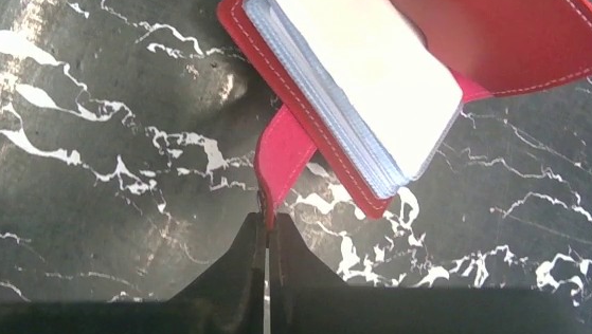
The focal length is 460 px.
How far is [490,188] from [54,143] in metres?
0.212

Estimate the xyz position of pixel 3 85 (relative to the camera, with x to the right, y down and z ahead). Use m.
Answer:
(-0.110, -0.031, 0.166)

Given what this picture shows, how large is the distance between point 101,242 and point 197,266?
4.3 cm

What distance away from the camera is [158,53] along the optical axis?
7.10 inches

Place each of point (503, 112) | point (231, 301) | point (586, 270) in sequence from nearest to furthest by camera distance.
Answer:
1. point (231, 301)
2. point (503, 112)
3. point (586, 270)

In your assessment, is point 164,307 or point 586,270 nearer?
point 164,307

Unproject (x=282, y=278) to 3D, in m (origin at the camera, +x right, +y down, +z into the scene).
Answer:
(-0.003, 0.021, 0.088)

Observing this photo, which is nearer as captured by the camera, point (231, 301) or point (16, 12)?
point (231, 301)

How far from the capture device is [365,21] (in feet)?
0.566

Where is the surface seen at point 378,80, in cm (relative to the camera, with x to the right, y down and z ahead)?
(3.1, -3.2, 17.3)

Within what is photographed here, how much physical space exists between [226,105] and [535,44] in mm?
119

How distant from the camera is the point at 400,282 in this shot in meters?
0.244

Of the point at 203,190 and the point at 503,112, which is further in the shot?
the point at 503,112

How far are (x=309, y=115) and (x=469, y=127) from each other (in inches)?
4.05

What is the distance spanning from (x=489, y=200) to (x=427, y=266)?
4.9 centimetres

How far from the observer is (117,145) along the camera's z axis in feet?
0.602

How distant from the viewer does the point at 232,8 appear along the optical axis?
15.9 cm

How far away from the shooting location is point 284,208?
0.697 ft

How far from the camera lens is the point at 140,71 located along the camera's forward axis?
0.589 ft

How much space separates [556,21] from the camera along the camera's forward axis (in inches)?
6.16

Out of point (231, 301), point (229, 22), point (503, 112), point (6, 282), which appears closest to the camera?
point (231, 301)

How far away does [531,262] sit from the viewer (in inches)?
10.60

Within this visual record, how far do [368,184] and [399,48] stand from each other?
55mm
